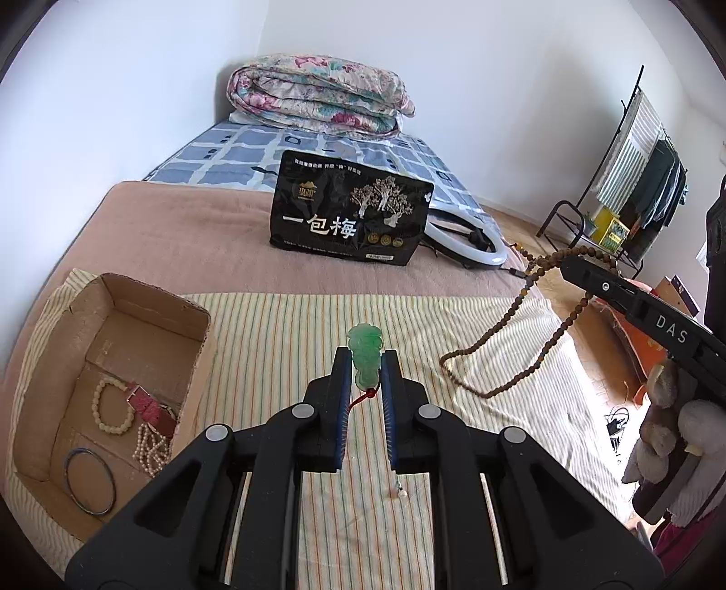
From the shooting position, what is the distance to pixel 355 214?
0.411 metres

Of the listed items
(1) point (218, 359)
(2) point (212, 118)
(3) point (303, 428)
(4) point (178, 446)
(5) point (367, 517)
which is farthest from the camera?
(2) point (212, 118)

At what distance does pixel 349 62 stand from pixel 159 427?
1.182 meters

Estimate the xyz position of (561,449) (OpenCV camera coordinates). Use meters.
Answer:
(0.288, 0.238, 0.281)

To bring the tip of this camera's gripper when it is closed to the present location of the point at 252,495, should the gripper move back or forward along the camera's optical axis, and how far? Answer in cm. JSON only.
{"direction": "back", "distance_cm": 8.5}

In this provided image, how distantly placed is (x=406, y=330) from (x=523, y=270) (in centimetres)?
42.7

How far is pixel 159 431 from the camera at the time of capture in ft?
0.512

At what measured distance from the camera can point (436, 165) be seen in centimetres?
109.4

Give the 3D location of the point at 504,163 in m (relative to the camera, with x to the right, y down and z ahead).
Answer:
(0.956, -0.842, 1.607)

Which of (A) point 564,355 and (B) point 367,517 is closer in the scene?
(B) point 367,517

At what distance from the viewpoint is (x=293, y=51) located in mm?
1044

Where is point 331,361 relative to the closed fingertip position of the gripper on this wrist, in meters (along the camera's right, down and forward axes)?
(-0.037, 0.050, 0.176)

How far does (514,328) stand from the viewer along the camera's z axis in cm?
43.1

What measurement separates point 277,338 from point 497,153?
1.850 m

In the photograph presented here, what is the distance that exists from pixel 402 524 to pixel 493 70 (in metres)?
1.923

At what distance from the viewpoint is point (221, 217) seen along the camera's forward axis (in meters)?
0.435

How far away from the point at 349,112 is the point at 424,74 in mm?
672

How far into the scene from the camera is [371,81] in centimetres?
83.7

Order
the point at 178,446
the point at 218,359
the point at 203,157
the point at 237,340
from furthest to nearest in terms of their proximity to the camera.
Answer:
the point at 203,157 > the point at 237,340 > the point at 218,359 > the point at 178,446

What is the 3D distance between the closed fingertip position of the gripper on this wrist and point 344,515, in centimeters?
18.5

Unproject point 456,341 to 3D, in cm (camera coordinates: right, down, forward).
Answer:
(13.2, 7.8, 38.0)

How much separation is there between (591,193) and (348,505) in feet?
7.013

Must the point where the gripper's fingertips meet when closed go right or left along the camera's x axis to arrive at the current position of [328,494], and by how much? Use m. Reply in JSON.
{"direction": "left", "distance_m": 0.033}

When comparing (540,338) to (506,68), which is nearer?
(540,338)

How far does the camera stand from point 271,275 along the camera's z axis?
37.5 cm

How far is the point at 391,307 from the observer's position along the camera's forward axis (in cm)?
39.4

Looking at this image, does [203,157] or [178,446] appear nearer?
[178,446]
